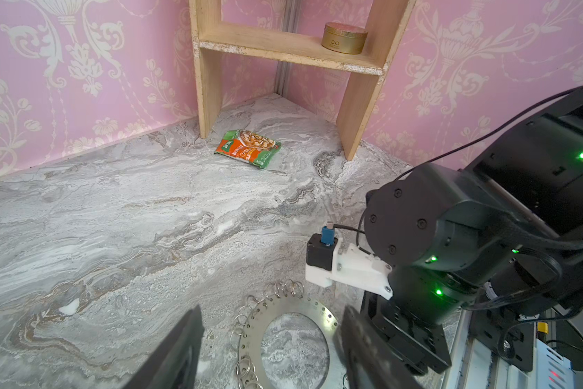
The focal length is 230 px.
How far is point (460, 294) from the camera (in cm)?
19.4
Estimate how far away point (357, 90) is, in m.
0.60
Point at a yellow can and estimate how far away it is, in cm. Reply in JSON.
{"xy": [344, 37], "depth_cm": 51.0}
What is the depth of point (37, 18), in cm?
39.0
